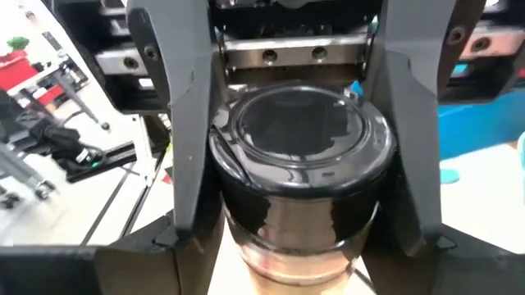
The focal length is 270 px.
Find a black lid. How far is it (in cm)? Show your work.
Pixel: (298, 139)
Edge pixels: (210, 138), (393, 138)
Apparent span = 393 - 210 = 183 px
True span ≈ 4.3 cm
Depth = focal length * true span / apparent span = 270 * 4.3 / 183 = 6.3 cm
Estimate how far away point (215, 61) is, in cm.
8.6
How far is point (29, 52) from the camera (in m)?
3.01
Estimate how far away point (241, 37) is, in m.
0.10
